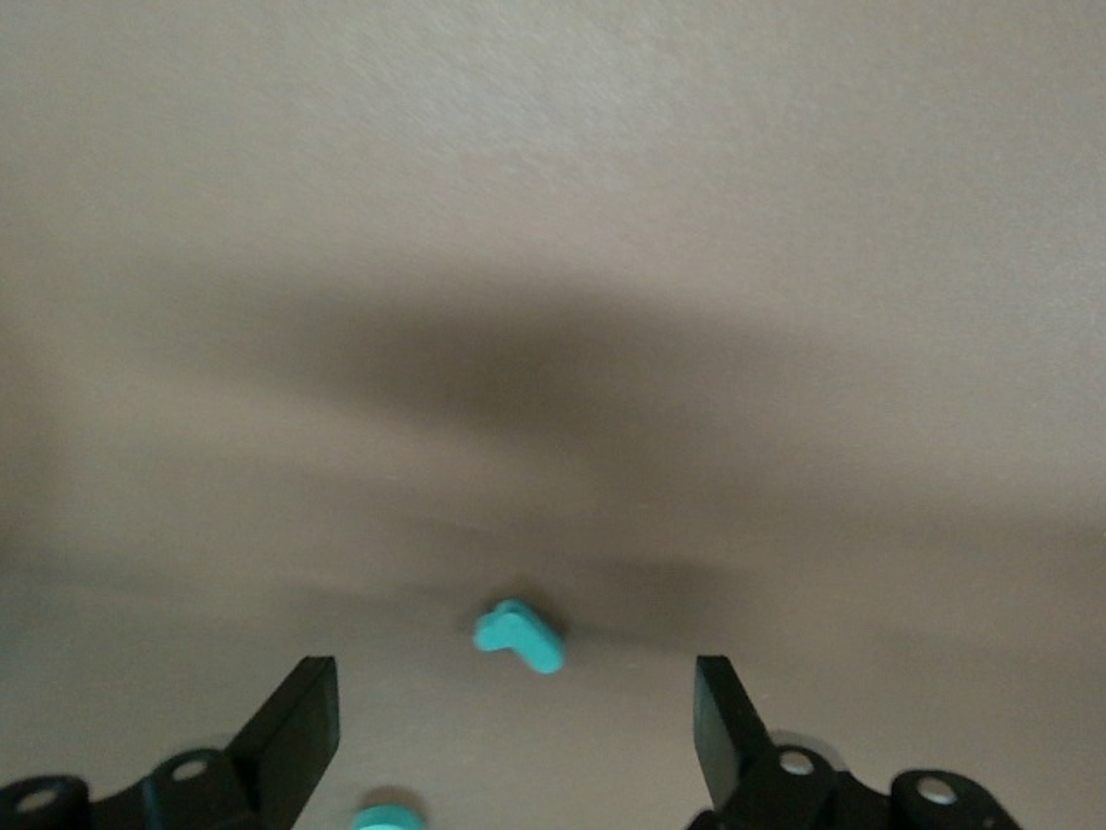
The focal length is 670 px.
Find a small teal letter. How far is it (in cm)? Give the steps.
Position in the image: (519, 637)
Opposite edges: (479, 616), (563, 648)
Apparent size = √((563 - 479)² + (648 - 616)²) = 90 px
Actual size ≈ 2.8 cm
Distance = focal length × actual size / apparent size = 670 × 2.8 / 90 = 20.8 cm
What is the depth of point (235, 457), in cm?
18.5
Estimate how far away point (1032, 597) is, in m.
0.208
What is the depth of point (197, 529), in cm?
19.1
